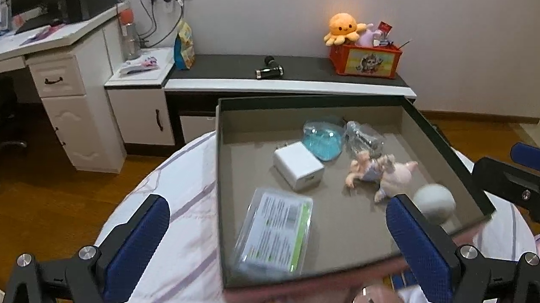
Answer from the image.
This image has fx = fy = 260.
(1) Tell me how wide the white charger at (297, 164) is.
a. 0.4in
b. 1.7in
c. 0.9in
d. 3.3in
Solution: b
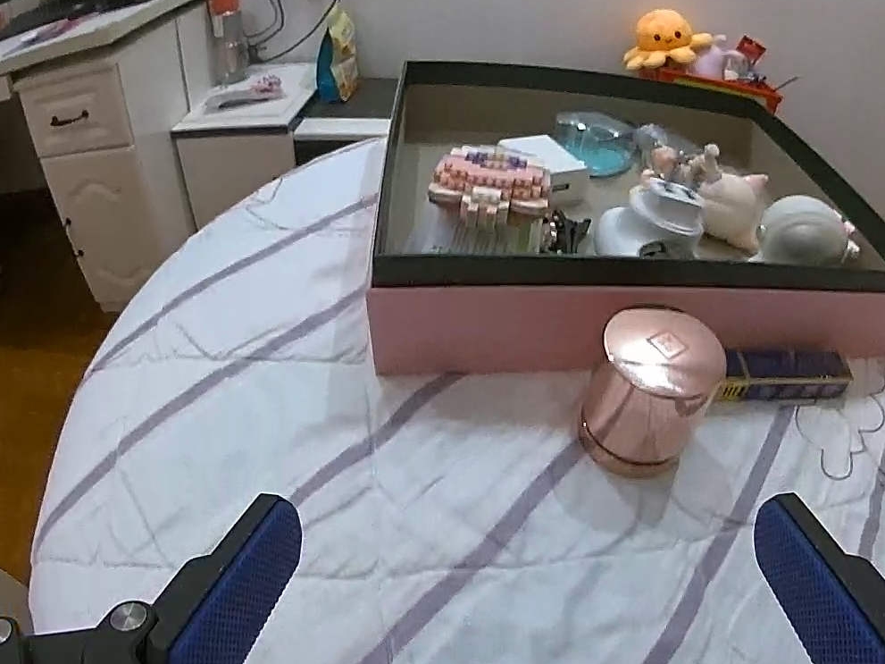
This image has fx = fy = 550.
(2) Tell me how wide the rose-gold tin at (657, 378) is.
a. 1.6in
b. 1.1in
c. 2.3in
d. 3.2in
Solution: a
